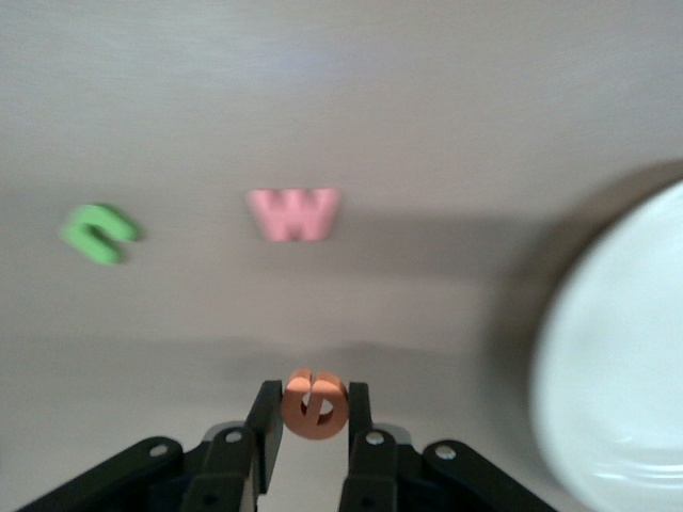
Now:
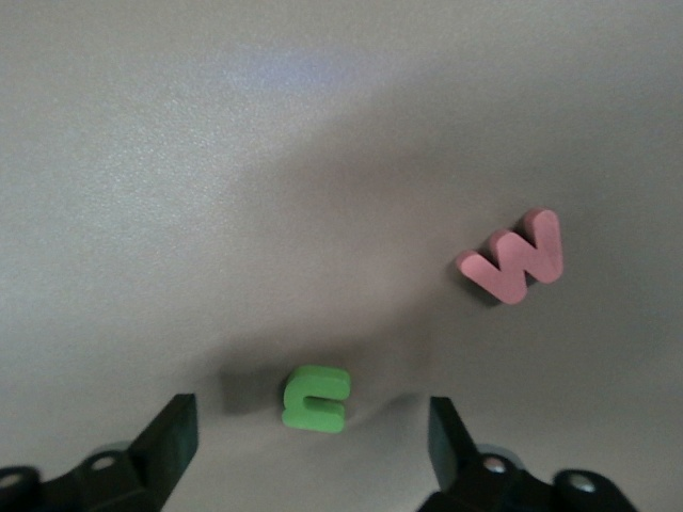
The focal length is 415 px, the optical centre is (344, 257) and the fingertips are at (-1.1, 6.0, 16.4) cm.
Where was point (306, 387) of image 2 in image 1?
[87, 217]
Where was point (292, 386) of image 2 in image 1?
[76, 212]
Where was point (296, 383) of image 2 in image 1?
[79, 210]
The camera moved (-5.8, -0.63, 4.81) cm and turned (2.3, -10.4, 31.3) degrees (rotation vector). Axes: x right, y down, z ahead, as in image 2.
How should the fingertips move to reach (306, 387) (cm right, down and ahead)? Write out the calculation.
Match in image 1: (87, 217)
Lens distortion: small
Corrected for the turn = (87, 217) rotated by (-2.3, 10.4, -31.3) degrees = (197, 344)
Shift in x = 197 - 306 = -109 px
Pixels from centre = 197 - 344 = -147 px
Depth = (focal length * move right - pixels from centre * move ahead) / shift = (415 * (-5.8) - (-147) * 4.81) / (-109) = (-2407 - (-707.07)) / (-109) = -1699.93 / (-109) = 15.6 cm
Right of the camera = (x - centre x) * depth / focal length = (306 - 344) * 15.6 / 415 = -1.4 cm
Down from the camera = (y - centre y) * depth / focal length = (387 - 257) * 15.6 / 415 = 4.9 cm
From the fingertips = (right, down, depth) - fingertips = (-1.4, 4.9, 15.6) - (-1.1, 6.0, 16.4) = (-0.3, -1.1, -0.8) cm
If I closed now, would that point be between the fingertips? maybe
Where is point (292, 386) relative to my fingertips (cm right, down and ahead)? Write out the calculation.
Match in image 1: (76, 212)
Lens distortion: small
Corrected for the turn = (76, 212) rotated by (-2.3, 10.4, -31.3) degrees = (187, 345)
Shift in x = 187 - 292 = -105 px
Pixels from centre = 187 - 344 = -157 px
Depth = (focal length * move right - pixels from centre * move ahead) / shift = (415 * (-5.8) - (-157) * 4.81) / (-105) = (-2407 - (-755.17)) / (-105) = -1651.83 / (-105) = 15.7 cm
Right of the camera = (x - centre x) * depth / focal length = (292 - 344) * 15.7 / 415 = -2.0 cm
Down from the camera = (y - centre y) * depth / focal length = (386 - 257) * 15.7 / 415 = 4.9 cm
From the fingertips = (right, down, depth) - fingertips = (-2.0, 4.9, 15.7) - (-1.1, 6.0, 16.4) = (-0.9, -1.1, -0.7) cm
If I closed now, would that point be between the fingertips? maybe
